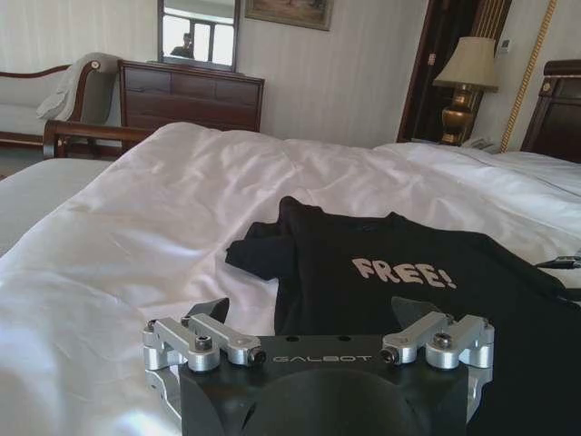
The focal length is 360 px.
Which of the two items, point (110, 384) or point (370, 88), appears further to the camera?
point (370, 88)

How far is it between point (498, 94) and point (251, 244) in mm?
2665

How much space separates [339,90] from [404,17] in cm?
91.5

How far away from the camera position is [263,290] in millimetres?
463

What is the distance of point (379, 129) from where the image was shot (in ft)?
12.555

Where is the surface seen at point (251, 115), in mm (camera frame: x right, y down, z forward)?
(-347, -924, 3091)

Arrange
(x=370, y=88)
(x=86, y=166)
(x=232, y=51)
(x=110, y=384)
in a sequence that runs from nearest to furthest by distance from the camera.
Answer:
1. (x=110, y=384)
2. (x=86, y=166)
3. (x=232, y=51)
4. (x=370, y=88)

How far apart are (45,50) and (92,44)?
1.238ft

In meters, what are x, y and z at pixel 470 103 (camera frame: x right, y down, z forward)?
(1.278, -0.858, 2.548)

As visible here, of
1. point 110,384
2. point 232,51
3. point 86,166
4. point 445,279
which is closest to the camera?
point 110,384

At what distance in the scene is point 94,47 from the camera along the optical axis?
308.8 centimetres

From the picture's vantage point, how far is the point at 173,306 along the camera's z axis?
40.3cm

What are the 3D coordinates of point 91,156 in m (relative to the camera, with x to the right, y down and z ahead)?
(-1.857, -0.612, 3.290)

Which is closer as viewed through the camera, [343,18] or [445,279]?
[445,279]

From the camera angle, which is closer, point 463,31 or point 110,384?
point 110,384

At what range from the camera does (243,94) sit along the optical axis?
3014 millimetres

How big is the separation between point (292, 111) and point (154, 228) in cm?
324.9

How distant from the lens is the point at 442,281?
1.798ft

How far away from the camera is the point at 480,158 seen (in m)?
1.385

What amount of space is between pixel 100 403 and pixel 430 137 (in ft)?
12.530

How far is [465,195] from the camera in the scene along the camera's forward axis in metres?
1.058

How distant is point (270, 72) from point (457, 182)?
2642mm

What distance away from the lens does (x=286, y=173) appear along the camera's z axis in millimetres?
1008
